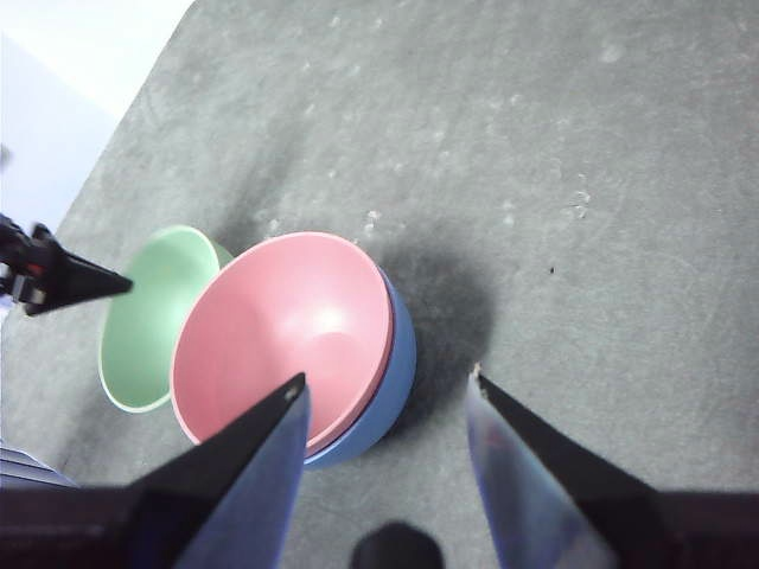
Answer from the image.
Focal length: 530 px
In this image, the green bowl at (148, 314) sits on the gripper's left.
The green bowl at (148, 314) lies ahead of the gripper tips, along the gripper axis, by 32.3 cm.
The blue bowl at (391, 376) lies ahead of the gripper tips, along the gripper axis, by 15.3 cm.
Taken left-right from the claw, the blue bowl at (391, 376) is located 0.2 cm right.
